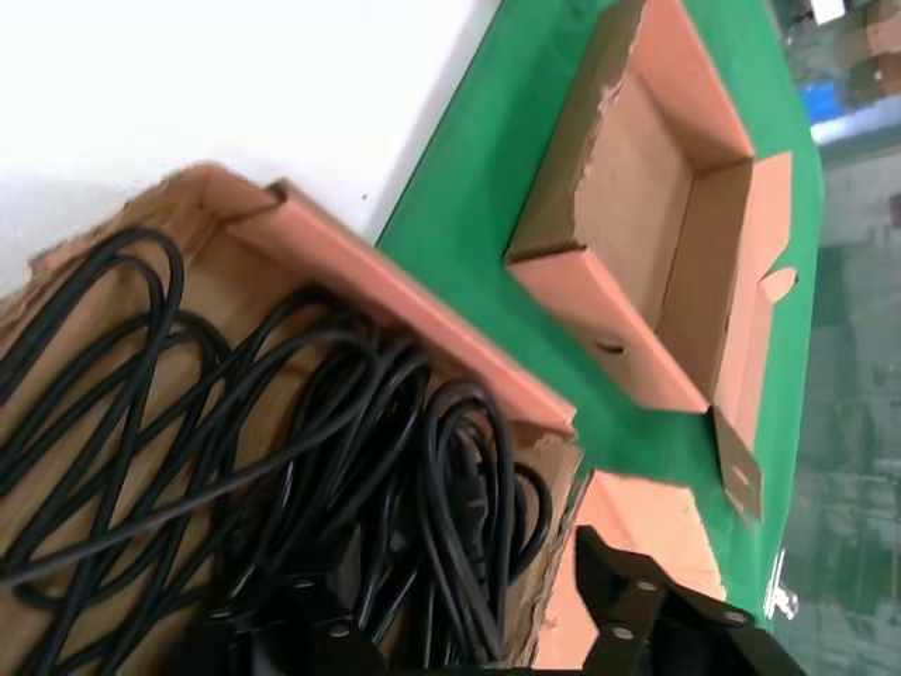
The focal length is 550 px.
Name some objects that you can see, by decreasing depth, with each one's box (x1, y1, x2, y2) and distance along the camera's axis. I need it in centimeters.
cardboard box: [507, 0, 797, 518]; 44.1 cm
cardboard box: [534, 472, 726, 669]; 33.1 cm
cardboard box: [0, 166, 581, 673]; 21.5 cm
black cable: [0, 228, 550, 675]; 16.1 cm

